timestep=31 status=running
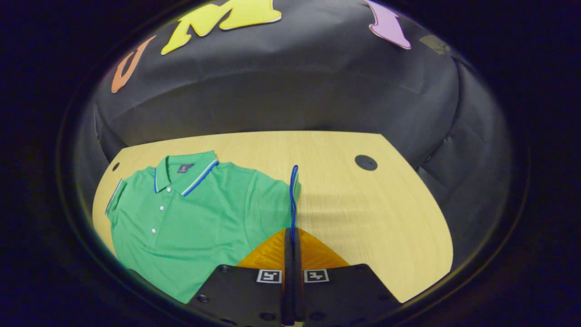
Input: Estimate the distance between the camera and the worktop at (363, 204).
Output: 208 mm
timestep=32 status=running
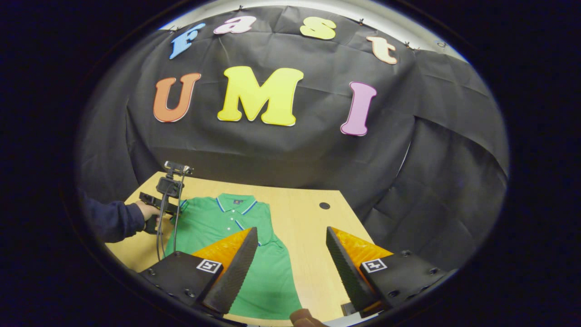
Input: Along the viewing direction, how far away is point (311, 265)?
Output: 342 mm
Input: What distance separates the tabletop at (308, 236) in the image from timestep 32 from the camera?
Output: 468 mm
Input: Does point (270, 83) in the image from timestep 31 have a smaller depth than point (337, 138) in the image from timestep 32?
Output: yes
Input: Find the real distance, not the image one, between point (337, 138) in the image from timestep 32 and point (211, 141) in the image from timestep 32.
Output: 610 mm
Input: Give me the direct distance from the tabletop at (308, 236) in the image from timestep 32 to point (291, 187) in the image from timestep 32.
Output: 358 mm
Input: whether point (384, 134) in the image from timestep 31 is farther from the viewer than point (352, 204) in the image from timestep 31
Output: yes
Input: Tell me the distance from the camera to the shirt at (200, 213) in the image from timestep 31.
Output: 181 mm
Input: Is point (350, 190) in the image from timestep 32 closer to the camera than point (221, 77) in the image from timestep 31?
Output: no
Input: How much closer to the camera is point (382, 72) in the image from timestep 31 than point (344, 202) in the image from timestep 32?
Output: 478 mm
